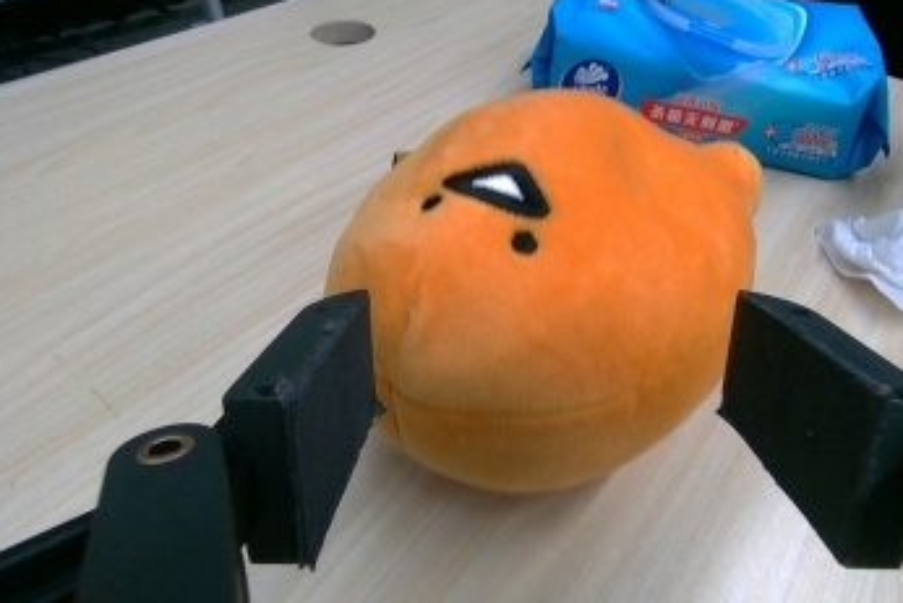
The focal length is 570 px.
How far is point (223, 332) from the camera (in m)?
0.229
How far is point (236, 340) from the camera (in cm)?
22.7
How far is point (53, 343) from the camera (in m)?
0.221
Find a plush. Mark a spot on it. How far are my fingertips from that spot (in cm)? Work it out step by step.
Where the fingertips would meet: pixel (549, 327), depth ≈ 11.4 cm
Plush: pixel (549, 301), depth ≈ 12.5 cm
Forward = object depth − fingertip depth = 12.5 − 11.4 = 1.1 cm
Right of the fingertips ≈ 0.1 cm
Down from the fingertips ≈ -0.5 cm
Straight-line distance = √(forward² + right² + down²) = √(1.1² + 0.1² + (-0.5)²) = 1.2 cm
